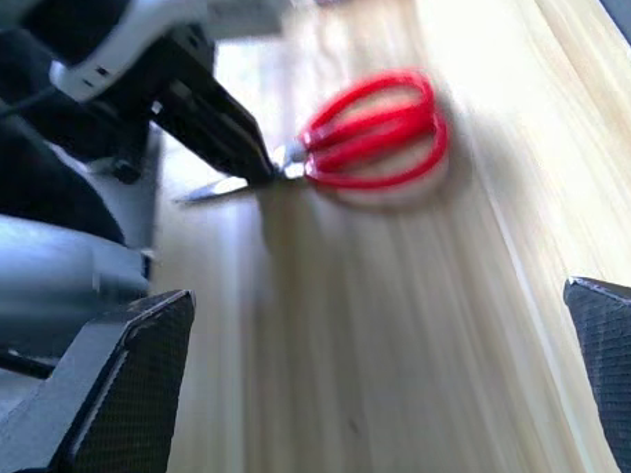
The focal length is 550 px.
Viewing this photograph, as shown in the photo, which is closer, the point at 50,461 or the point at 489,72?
the point at 50,461

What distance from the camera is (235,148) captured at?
0.979 ft

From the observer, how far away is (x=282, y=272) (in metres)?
0.28

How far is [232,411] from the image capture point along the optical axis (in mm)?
245

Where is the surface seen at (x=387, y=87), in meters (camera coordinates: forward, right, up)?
(0.336, 0.044, 0.091)

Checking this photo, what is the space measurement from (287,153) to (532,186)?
0.456 ft

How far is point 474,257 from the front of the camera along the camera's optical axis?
0.824ft

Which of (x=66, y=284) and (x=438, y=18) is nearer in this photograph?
(x=438, y=18)

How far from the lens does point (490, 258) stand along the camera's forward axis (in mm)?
248

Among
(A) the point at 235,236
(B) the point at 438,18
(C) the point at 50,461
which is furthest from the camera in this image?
(B) the point at 438,18

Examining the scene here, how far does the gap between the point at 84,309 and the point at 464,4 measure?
352mm

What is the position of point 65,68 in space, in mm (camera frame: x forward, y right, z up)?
(246, -110, 74)

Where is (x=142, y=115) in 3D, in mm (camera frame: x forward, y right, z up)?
(276, -85, 60)

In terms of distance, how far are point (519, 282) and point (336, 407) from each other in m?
0.10

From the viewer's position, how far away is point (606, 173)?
0.26 metres

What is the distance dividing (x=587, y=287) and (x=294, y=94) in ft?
0.94

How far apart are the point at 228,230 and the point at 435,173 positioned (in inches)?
4.61

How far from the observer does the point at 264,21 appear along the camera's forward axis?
0.831ft

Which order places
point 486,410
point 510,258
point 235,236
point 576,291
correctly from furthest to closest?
point 235,236 > point 510,258 > point 486,410 > point 576,291

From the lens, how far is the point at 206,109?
27.9 centimetres

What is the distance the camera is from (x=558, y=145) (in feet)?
0.89

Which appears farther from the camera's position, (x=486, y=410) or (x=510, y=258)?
(x=510, y=258)

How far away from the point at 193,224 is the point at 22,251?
16.5cm
